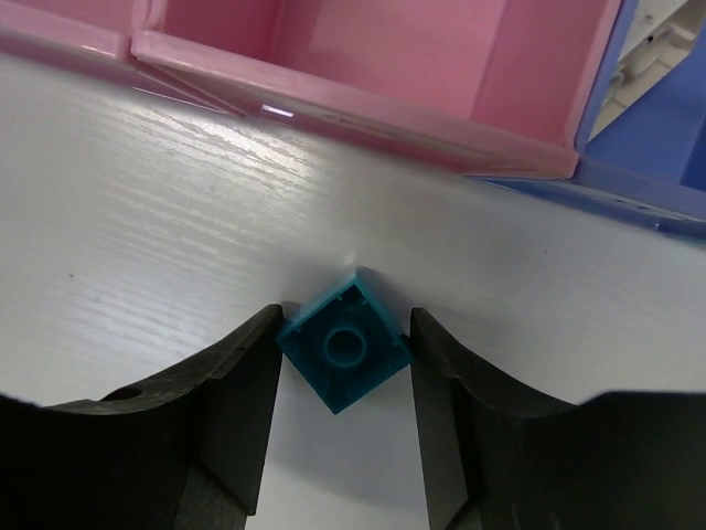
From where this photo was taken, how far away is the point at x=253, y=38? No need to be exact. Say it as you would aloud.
One hundred fourteen millimetres
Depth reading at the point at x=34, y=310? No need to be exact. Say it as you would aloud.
One hundred forty-nine millimetres
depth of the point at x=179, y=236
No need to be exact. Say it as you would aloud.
One hundred forty-five millimetres
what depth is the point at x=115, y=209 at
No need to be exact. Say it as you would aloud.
One hundred forty-three millimetres
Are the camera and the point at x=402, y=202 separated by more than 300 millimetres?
No
